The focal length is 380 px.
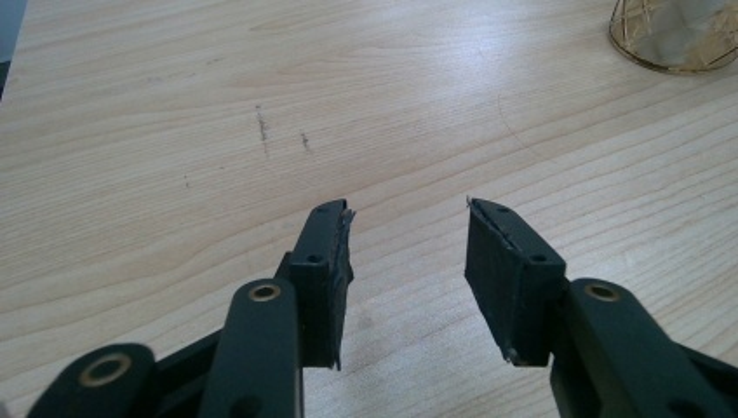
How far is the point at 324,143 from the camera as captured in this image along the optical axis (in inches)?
7.89

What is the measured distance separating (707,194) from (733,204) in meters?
0.010

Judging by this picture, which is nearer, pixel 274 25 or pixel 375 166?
pixel 375 166

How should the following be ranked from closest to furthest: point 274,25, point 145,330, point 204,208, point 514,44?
point 145,330
point 204,208
point 514,44
point 274,25

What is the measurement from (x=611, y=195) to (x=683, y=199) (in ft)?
0.101

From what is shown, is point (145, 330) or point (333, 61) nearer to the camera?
point (145, 330)

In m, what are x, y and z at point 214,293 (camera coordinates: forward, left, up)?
(0.159, 0.065, -0.035)

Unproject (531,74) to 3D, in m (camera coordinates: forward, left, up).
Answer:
(0.221, -0.095, 0.080)

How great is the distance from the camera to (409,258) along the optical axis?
162 mm

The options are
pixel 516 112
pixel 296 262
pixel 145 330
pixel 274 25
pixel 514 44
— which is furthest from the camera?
pixel 274 25

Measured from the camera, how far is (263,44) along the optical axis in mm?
252

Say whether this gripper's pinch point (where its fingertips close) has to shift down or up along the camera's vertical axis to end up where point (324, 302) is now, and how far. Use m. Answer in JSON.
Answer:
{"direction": "down", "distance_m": 0.017}

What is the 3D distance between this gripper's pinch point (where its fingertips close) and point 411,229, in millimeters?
59

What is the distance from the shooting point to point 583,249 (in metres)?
0.159

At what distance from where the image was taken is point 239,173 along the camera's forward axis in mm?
193

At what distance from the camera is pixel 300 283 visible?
0.246 feet

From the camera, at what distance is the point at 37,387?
14.2cm

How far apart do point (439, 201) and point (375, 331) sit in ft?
0.220

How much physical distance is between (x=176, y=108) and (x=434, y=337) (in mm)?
193

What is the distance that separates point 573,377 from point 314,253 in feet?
0.174

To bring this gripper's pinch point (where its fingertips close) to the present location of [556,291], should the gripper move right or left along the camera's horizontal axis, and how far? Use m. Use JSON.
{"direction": "right", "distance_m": 0.027}

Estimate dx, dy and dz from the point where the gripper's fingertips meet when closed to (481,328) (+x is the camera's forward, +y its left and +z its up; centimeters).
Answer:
(3.3, -3.3, -4.4)

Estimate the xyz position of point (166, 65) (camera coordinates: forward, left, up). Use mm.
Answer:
(246, 133, 94)

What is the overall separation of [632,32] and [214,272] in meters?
0.257

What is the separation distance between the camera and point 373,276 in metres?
0.159

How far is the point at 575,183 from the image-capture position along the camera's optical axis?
0.178 meters

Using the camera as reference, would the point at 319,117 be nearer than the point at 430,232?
No
